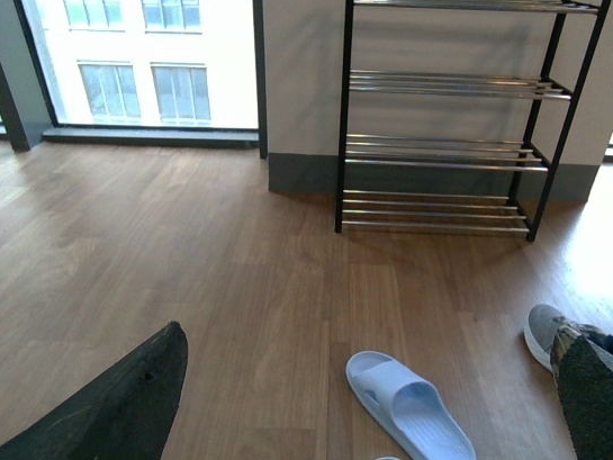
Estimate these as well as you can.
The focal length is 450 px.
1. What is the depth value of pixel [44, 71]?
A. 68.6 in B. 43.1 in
A
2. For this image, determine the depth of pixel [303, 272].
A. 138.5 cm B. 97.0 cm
B
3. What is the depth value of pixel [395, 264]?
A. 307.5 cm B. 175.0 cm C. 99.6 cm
C
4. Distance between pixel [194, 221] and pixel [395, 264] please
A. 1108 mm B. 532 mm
B
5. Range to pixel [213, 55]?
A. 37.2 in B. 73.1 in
B
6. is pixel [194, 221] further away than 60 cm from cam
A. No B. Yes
B
